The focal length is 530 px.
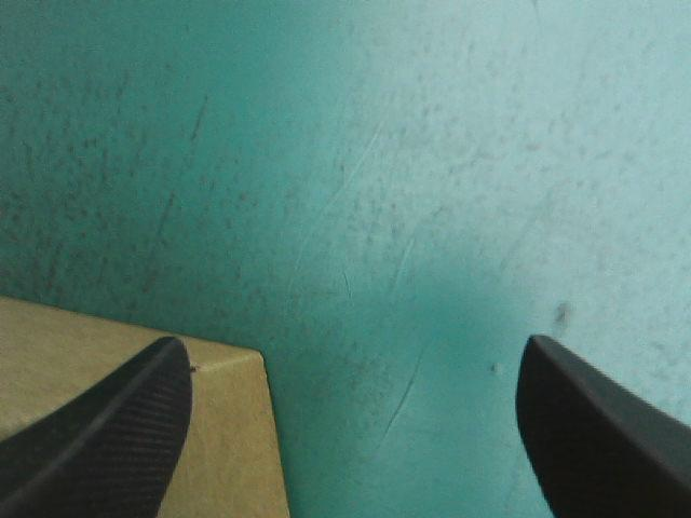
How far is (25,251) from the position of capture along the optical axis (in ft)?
0.932

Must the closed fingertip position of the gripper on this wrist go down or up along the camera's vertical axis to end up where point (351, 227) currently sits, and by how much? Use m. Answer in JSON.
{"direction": "up", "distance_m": 0.035}

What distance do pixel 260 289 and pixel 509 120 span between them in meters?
0.141

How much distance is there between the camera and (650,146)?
0.232 metres

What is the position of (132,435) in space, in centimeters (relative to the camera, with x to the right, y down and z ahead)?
(-3.7, 3.5, 9.4)

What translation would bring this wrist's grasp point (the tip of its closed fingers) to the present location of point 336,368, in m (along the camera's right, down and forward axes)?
(-0.005, 0.031, 0.127)

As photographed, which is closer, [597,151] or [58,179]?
[597,151]

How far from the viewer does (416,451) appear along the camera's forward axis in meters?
0.240

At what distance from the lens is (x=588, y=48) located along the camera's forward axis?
0.240m

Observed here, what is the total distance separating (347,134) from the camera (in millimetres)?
257

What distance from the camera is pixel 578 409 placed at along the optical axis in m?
0.094

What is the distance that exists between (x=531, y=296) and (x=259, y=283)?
126 millimetres

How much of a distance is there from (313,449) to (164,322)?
0.314 ft

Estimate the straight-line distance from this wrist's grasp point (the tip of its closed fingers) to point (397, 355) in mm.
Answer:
127

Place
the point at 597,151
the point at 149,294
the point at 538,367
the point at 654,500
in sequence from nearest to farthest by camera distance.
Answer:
the point at 654,500 → the point at 538,367 → the point at 597,151 → the point at 149,294

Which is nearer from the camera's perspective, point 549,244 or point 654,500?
point 654,500

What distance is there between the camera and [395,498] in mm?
240

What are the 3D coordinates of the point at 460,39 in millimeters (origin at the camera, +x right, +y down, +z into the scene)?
(54, -91, 251)

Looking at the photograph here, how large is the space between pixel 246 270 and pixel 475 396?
12.1 cm

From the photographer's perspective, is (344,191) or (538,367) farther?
(344,191)

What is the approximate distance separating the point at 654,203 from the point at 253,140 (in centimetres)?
18.5

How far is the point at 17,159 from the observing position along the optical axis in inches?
11.38

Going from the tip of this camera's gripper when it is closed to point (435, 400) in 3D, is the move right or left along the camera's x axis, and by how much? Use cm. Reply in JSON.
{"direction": "right", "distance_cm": 3.9}

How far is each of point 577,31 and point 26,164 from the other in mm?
283

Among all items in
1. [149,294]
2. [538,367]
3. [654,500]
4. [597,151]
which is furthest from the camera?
[149,294]

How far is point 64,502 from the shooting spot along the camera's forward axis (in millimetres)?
72

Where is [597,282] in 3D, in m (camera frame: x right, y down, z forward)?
(0.109, 0.021, 0.231)
